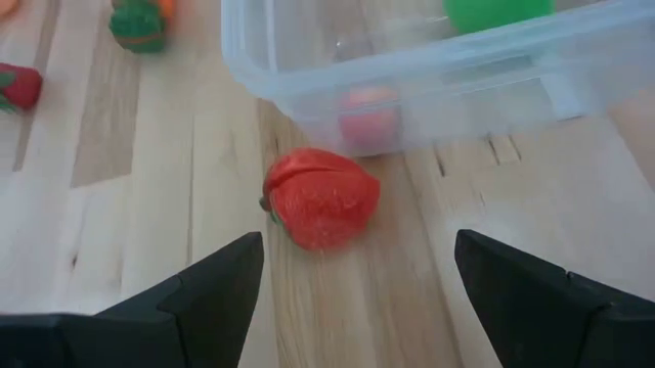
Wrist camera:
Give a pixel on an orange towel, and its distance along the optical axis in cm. not found
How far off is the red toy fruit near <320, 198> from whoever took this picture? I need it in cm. 13.3
